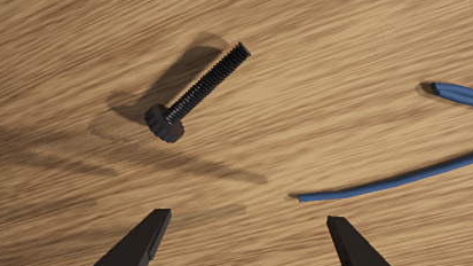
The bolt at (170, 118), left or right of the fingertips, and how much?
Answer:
Left: 0.044 m
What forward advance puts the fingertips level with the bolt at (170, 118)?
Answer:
0.014 m
